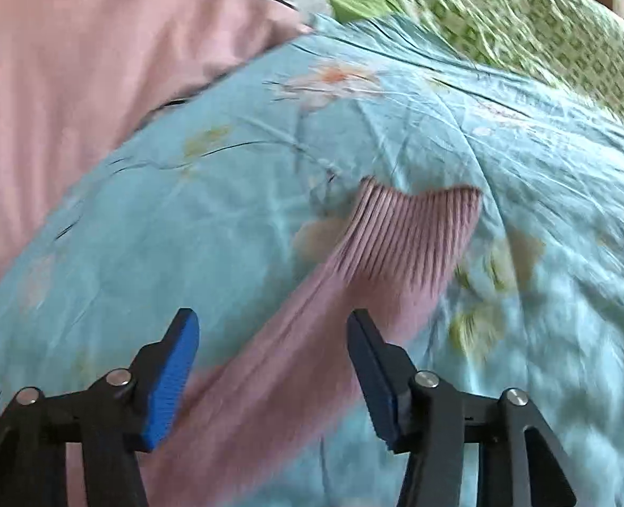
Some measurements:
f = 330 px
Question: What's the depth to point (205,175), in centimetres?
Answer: Approx. 27.1 cm.

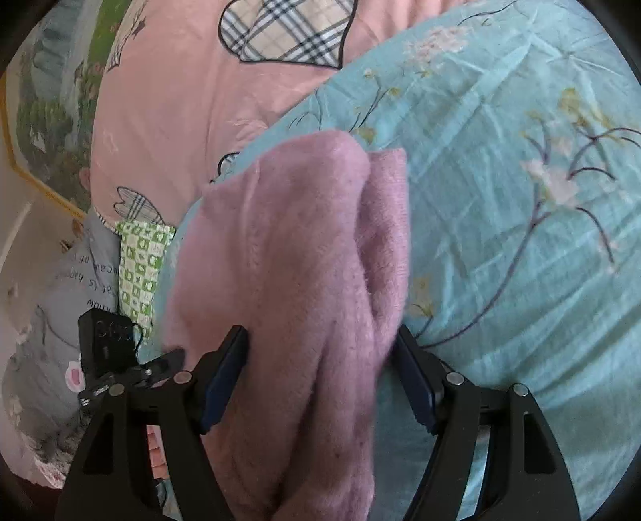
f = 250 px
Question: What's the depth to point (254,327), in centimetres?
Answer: Approx. 11.4 cm.

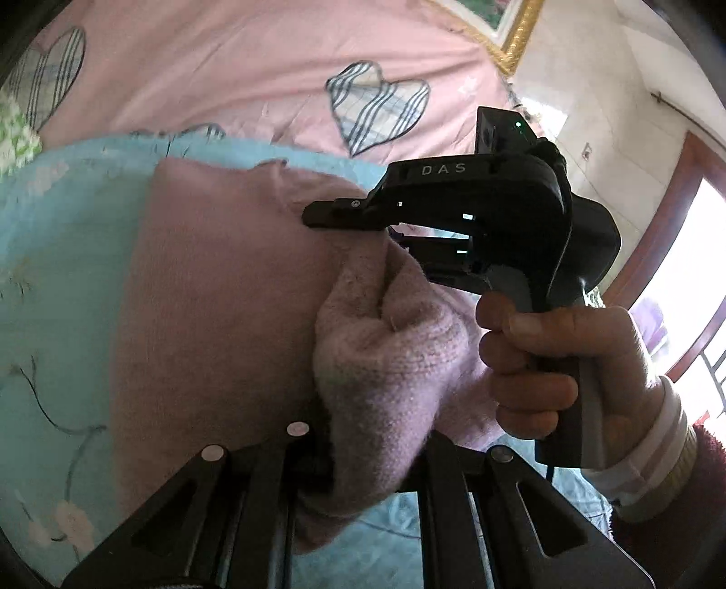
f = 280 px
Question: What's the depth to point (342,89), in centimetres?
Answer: Approx. 35.2 cm.

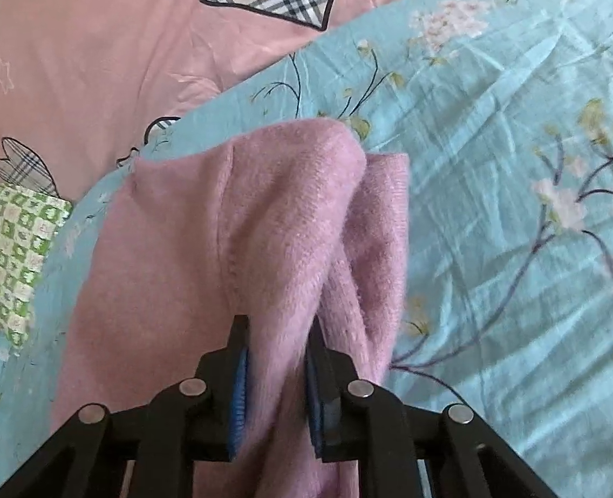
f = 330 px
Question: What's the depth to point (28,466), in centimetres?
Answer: Approx. 4.2 cm.

